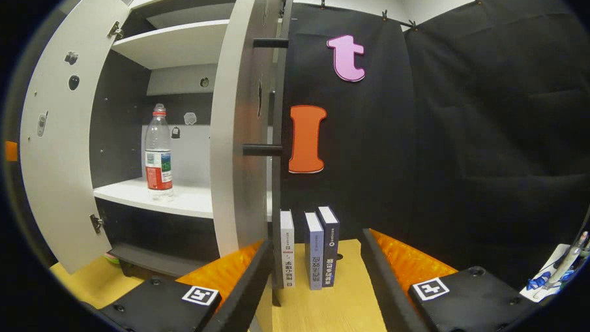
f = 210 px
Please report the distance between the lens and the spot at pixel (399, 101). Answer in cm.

93.5 centimetres.

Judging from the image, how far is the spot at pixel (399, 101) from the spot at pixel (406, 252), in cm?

104.9 centimetres.

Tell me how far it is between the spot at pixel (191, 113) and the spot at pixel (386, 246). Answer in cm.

72.4 centimetres.

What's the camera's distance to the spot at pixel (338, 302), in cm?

49.8 centimetres.

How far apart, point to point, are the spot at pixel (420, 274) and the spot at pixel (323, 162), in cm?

88.1 centimetres.

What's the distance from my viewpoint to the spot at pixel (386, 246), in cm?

12.0 centimetres.

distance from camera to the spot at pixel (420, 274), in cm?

7.9 centimetres.

